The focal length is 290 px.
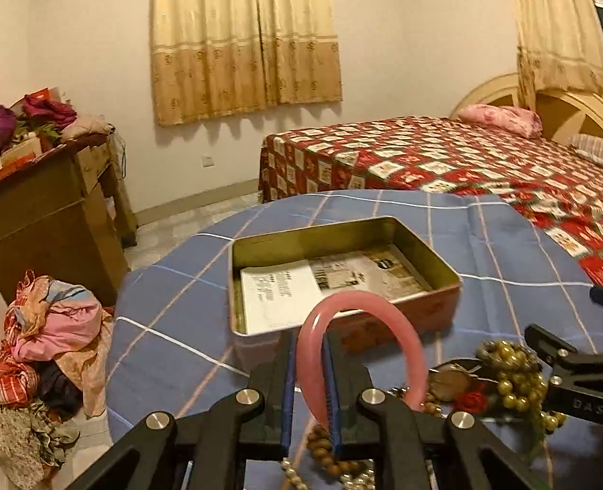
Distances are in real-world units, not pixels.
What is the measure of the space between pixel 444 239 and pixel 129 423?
16.99 inches

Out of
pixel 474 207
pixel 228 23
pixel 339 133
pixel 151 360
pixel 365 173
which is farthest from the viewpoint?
pixel 228 23

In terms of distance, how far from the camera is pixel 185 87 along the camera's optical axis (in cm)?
178.0

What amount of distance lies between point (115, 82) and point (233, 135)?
105.2 cm

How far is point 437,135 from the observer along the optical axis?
121.0cm

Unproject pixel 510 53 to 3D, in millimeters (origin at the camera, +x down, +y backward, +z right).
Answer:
(-1608, -1556, 1680)

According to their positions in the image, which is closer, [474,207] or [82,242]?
[474,207]

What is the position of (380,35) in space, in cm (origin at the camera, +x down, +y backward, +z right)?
(-203.5, -223.4, 74.5)

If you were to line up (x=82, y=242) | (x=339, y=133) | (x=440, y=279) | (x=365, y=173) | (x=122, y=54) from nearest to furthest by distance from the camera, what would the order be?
(x=440, y=279) → (x=365, y=173) → (x=82, y=242) → (x=339, y=133) → (x=122, y=54)

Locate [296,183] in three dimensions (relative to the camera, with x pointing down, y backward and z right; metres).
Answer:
(-0.262, -1.230, -0.020)

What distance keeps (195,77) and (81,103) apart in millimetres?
879

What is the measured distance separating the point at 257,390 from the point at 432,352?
0.20 meters

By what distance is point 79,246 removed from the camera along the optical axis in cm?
89.8

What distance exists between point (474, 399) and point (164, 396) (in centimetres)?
23.0

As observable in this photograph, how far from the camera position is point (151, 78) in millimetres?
1674

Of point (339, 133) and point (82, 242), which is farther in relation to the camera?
point (339, 133)

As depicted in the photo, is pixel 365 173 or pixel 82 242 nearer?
pixel 365 173

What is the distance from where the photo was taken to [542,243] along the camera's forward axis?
0.33 meters

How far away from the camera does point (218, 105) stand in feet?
6.37

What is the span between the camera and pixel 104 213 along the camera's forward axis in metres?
1.12

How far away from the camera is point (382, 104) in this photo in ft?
8.52

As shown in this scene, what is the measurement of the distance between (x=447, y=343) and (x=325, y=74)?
2484mm

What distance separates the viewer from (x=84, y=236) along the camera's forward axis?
35.29 inches
